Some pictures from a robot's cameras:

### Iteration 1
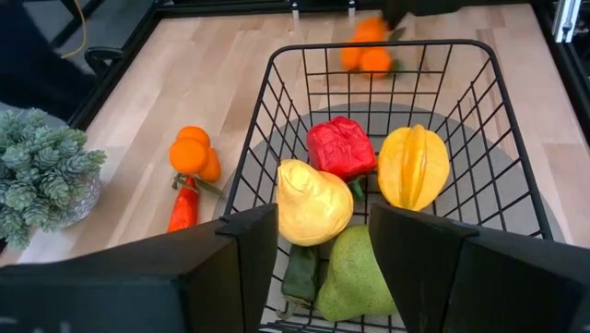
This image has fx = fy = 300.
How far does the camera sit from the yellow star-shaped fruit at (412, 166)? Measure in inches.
approx. 11.9 in

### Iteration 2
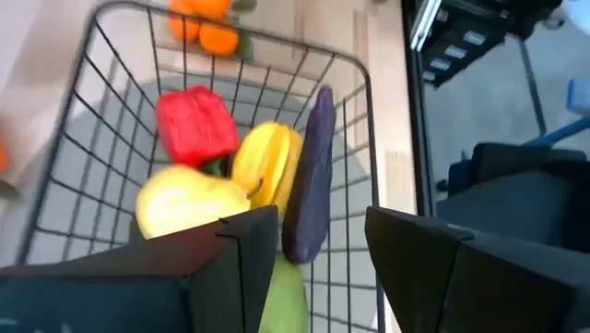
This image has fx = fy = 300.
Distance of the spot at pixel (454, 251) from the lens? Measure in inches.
approx. 2.5 in
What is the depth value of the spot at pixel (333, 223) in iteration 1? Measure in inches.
approx. 9.7 in
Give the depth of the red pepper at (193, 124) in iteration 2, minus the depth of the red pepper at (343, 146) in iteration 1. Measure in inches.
-2.4 in
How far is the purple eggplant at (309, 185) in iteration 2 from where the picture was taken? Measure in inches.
approx. 9.9 in
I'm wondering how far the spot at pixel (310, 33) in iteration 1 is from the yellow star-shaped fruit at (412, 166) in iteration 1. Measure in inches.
approx. 14.6 in
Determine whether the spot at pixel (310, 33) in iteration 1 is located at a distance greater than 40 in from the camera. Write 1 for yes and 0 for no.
0
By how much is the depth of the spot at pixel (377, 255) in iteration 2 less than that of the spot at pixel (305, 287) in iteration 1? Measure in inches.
6.4 in
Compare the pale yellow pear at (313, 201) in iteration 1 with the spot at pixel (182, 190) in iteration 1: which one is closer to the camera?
the pale yellow pear at (313, 201) in iteration 1
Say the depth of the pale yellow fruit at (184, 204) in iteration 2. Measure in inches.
approx. 8.9 in
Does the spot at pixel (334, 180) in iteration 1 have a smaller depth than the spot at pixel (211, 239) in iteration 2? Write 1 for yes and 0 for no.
0
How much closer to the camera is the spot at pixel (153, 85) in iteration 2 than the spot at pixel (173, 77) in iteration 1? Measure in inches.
8.9 in
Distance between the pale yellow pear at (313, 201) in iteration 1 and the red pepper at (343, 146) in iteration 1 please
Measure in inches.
approx. 3.6 in
